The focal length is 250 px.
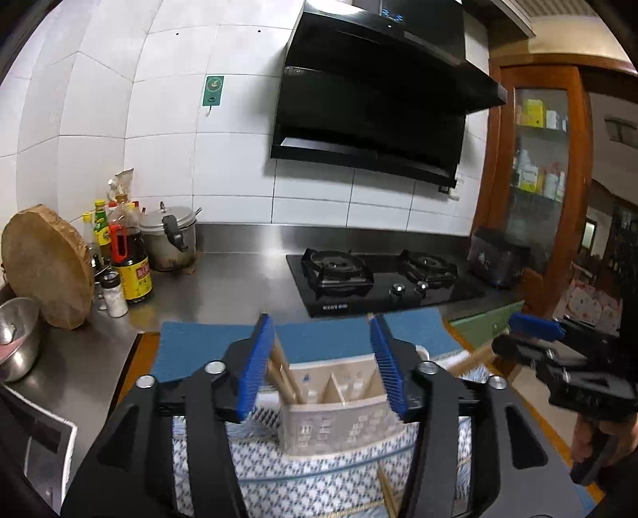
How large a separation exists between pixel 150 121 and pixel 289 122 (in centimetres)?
56.2

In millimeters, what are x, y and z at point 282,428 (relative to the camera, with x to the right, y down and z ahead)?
(-47, 202, 238)

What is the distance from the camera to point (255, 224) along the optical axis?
3.098ft

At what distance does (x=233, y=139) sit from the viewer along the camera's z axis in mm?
810

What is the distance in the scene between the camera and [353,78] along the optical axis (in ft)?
2.454

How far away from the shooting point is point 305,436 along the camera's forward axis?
0.743ft

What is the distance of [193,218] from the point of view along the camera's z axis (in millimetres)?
745

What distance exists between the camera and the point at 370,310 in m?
0.683

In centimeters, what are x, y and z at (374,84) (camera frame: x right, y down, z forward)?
(20.6, -68.0, 77.6)

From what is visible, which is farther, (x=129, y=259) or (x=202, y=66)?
(x=202, y=66)

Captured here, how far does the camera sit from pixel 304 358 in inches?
17.59

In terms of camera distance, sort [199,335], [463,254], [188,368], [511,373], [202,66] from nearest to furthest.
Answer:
[188,368]
[199,335]
[202,66]
[511,373]
[463,254]

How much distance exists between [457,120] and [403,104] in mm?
336

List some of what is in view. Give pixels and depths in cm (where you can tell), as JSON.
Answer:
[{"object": "blue-and-white patterned cloth", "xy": [319, 478]}, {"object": "blue mat", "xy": [191, 342], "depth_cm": 42.1}, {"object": "white caddy", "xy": [339, 421], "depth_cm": 22.1}]

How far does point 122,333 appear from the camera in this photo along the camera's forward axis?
0.414 meters

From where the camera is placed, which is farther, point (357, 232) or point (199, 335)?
point (357, 232)

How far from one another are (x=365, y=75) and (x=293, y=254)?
0.797 m

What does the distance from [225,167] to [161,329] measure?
651 mm
